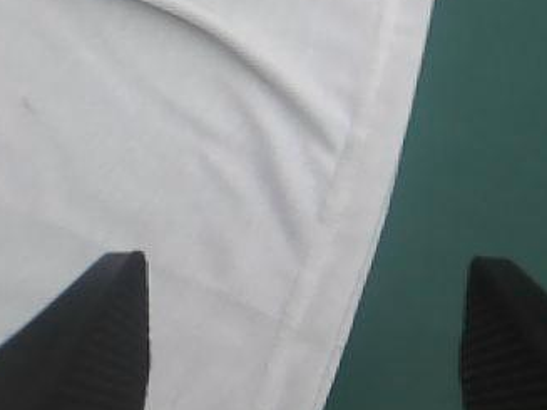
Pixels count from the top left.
The white cloth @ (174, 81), left of the hand or right of it?
left
Is the white cloth beyond where the jaws end up after a 0.4 metres advance along their pointing direction?
No.
